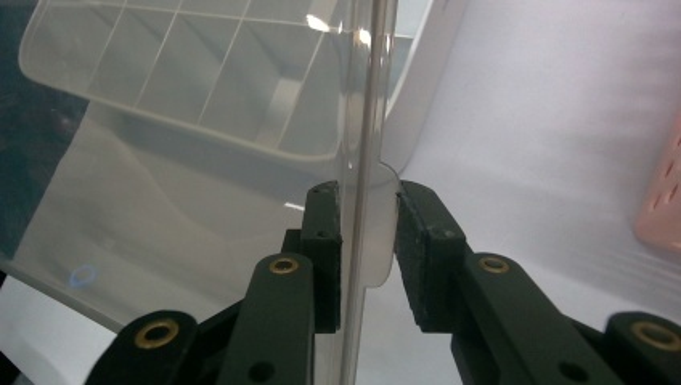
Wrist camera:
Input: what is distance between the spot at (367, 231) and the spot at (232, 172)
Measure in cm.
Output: around 18.1 centimetres
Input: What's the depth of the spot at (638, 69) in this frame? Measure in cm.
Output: around 18.3 centimetres
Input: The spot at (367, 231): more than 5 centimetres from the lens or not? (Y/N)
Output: Y
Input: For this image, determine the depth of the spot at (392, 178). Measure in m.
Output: around 0.095 metres
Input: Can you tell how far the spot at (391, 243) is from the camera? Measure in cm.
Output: around 9.5 centimetres
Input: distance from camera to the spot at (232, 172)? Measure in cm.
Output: around 25.3 centimetres
